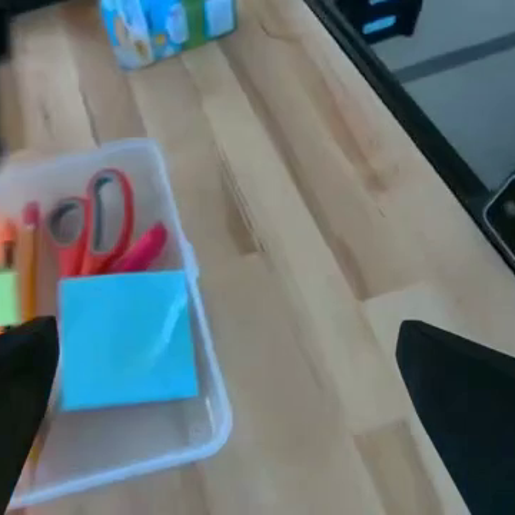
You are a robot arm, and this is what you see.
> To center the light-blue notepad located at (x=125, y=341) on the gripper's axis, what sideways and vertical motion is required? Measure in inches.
It's 2.1 in to the left and 3.2 in down in the gripper's frame.
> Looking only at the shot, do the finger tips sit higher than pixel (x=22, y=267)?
No.
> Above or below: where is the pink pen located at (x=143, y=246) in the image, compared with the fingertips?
The pink pen located at (x=143, y=246) appears above the fingertips in the image.
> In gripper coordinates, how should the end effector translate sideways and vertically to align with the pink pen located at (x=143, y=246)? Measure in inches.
In gripper coordinates, pointing the fingers straight at the pink pen located at (x=143, y=246) calls for a shift of 1.8 in to the left and 1.6 in down.
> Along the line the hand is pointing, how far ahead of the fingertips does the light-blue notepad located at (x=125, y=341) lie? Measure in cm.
14.2 cm along the approach axis.
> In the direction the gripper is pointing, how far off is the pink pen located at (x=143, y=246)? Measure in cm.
Something like 19.5 cm.
